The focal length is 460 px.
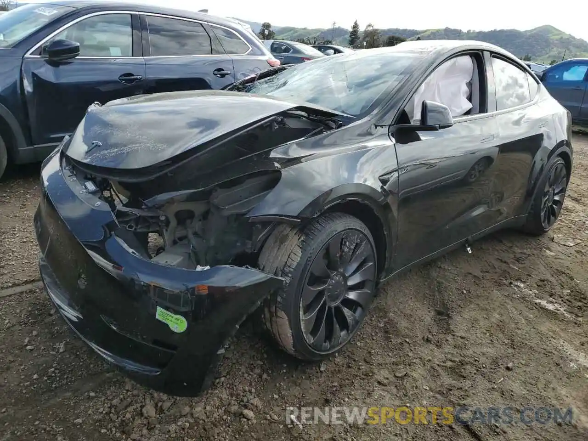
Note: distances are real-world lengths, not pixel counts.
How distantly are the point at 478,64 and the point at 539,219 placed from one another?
152cm

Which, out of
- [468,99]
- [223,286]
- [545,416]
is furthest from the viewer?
[468,99]

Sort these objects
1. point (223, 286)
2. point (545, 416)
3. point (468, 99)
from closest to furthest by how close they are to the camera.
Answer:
point (223, 286) < point (545, 416) < point (468, 99)

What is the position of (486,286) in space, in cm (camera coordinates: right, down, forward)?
(137, 47, 328)

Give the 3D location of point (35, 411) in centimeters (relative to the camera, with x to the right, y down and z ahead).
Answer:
(-108, 80, 193)

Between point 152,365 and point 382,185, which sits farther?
point 382,185

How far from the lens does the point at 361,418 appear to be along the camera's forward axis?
2053mm

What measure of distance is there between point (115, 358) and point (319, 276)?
0.93 meters

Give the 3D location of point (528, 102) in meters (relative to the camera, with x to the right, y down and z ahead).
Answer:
(1.84, -0.93, 3.62)

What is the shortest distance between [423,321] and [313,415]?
1057 millimetres

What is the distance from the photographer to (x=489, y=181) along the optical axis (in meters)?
3.13

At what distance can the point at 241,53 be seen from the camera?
531 centimetres

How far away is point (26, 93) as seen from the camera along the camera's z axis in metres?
3.95

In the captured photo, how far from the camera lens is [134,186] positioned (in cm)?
201

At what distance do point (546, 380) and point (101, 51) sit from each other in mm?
4429

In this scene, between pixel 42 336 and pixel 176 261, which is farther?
pixel 42 336

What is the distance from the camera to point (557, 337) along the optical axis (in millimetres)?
2770

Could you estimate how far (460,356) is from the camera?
99.0 inches

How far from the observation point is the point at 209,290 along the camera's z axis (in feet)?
5.57

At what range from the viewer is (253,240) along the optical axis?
194 centimetres

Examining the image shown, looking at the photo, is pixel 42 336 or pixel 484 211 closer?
pixel 42 336

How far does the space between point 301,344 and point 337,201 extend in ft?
2.25

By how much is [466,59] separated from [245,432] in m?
2.67
